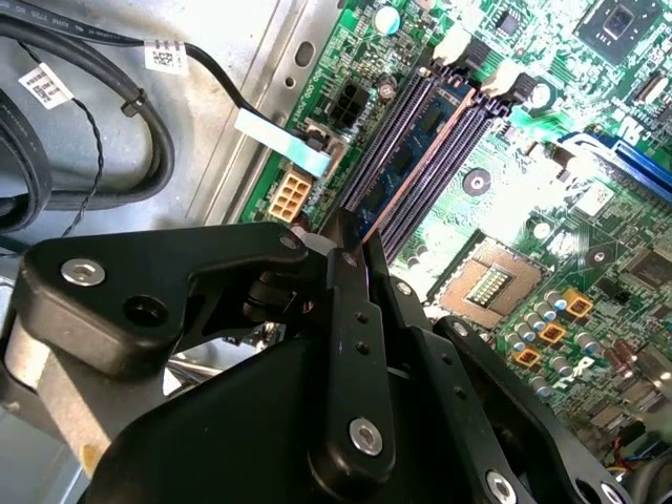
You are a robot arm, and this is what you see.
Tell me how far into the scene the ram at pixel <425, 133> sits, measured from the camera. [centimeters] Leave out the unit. 15.6
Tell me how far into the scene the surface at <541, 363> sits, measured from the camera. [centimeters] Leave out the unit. 22.6
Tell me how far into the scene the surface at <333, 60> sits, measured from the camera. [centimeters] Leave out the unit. 14.8
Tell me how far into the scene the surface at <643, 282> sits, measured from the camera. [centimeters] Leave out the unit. 20.1
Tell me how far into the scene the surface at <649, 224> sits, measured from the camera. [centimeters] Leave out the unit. 18.7
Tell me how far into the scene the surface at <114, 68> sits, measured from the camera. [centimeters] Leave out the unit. 14.5
